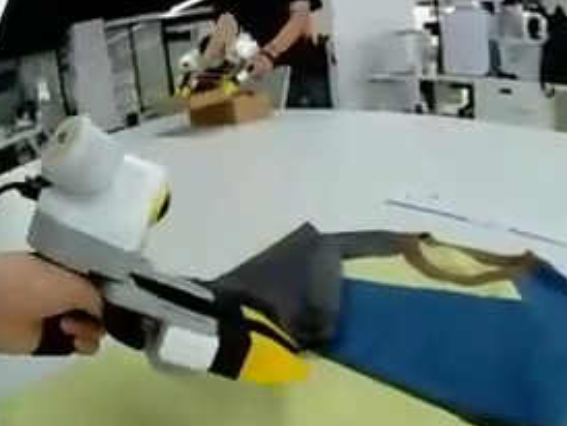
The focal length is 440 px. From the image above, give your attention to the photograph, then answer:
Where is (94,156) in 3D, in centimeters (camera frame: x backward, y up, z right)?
(-20.2, 2.9, -9.4)

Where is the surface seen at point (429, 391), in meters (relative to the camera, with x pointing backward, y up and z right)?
(-0.246, -0.111, 0.089)

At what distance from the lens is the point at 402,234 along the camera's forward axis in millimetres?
457

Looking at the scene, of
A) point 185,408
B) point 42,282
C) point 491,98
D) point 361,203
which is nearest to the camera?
point 42,282

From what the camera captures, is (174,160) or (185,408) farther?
(174,160)

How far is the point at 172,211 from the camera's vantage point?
0.655 meters

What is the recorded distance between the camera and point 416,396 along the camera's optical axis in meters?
0.248

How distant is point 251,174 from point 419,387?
582 millimetres

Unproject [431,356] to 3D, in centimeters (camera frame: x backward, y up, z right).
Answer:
(-27.7, -9.8, 10.0)

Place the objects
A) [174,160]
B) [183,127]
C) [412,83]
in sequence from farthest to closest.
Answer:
[412,83]
[183,127]
[174,160]

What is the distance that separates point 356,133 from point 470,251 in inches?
25.89

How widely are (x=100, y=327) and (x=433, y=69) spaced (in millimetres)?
2605

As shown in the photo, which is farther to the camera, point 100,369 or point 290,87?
point 290,87

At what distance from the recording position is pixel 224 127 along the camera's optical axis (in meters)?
1.359

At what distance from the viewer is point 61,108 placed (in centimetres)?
514.5

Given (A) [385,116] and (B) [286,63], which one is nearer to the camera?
(A) [385,116]

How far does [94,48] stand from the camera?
199.16 inches

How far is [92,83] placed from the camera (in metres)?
5.132

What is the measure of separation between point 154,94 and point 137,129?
4.230 meters

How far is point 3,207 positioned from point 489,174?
1.057 m

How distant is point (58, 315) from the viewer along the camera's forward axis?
21.9 cm

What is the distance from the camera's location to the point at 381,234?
1.530ft

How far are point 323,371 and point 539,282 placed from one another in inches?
8.07
